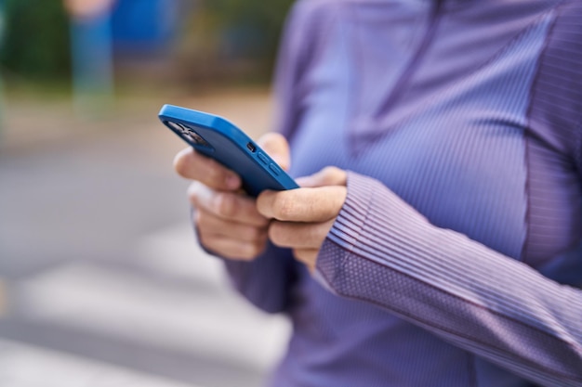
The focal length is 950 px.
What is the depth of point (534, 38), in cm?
83.0
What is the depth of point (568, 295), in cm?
78.5
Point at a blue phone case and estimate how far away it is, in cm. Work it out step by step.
Pixel: (227, 148)
Edges: (162, 107), (292, 188)
Apparent size = sqrt((292 - 162)^2 + (188 - 107)^2) = 153 px
True size ≈ 12.0 cm
Distance = focal length * true size / apparent size = 950 * 12.0 / 153 = 74.5 cm
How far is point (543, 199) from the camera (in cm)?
80.8
